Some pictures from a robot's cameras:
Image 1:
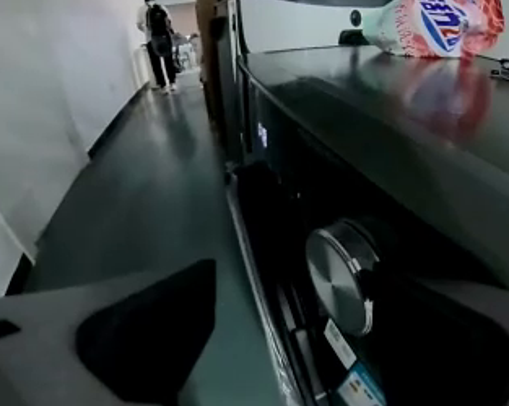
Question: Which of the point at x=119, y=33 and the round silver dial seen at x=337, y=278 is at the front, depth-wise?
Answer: the round silver dial seen at x=337, y=278

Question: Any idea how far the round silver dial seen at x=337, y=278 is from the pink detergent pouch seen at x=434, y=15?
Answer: 48 cm

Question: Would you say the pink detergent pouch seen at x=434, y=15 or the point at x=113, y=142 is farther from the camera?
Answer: the point at x=113, y=142

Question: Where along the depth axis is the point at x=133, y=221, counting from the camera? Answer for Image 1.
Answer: 142 cm

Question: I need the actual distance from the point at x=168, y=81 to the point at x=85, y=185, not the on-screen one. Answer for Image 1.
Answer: 284 cm

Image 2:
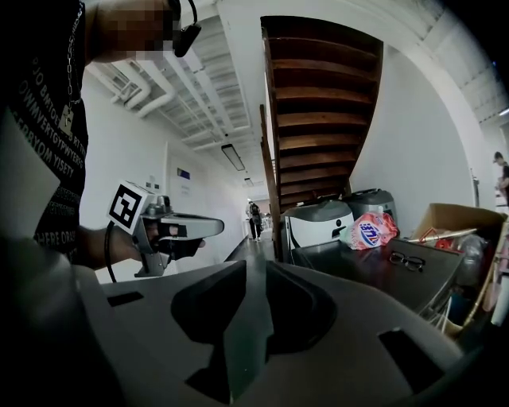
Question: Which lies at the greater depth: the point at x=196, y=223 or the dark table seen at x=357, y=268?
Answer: the dark table seen at x=357, y=268

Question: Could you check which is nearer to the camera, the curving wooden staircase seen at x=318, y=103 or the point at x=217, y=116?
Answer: the curving wooden staircase seen at x=318, y=103

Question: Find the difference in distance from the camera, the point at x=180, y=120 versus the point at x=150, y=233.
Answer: 123 cm

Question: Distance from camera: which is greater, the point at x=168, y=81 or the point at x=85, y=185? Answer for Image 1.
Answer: the point at x=168, y=81

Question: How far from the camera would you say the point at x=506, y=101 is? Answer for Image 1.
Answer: 12 cm

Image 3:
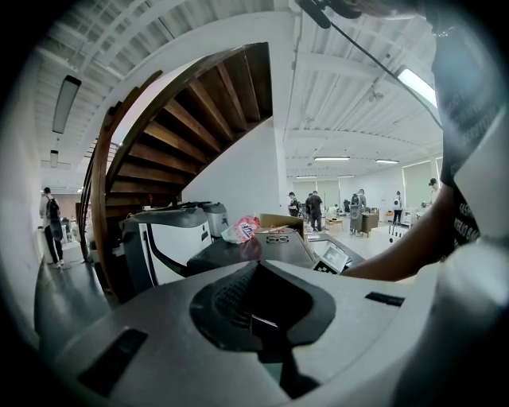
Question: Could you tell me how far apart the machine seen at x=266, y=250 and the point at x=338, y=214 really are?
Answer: 554 cm

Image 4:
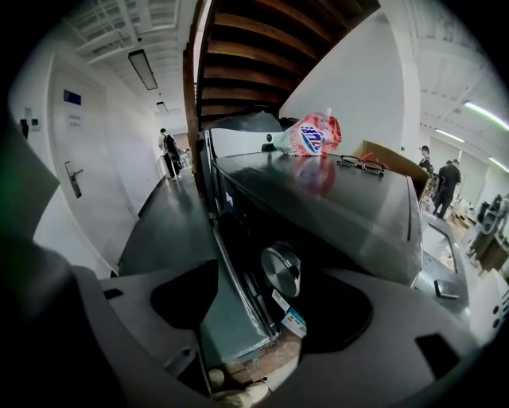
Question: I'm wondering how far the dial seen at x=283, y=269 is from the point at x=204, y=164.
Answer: 109 cm

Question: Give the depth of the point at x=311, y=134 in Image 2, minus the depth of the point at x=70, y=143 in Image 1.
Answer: -49 cm

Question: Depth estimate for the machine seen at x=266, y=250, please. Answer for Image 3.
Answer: 65 cm

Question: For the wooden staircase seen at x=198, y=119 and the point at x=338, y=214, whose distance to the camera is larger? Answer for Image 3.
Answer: the point at x=338, y=214

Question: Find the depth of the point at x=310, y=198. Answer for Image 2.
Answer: 208 cm

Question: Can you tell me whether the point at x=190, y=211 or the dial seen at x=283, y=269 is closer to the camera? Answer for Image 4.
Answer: the dial seen at x=283, y=269

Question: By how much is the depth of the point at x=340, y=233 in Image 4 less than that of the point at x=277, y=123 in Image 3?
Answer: 163 cm

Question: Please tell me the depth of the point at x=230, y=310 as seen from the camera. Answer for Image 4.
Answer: 66 cm

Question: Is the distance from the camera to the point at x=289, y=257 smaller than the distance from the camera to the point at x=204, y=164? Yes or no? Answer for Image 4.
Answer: yes

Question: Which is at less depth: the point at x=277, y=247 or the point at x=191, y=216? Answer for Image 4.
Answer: the point at x=277, y=247

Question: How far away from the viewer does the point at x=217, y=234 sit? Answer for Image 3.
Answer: 144 cm

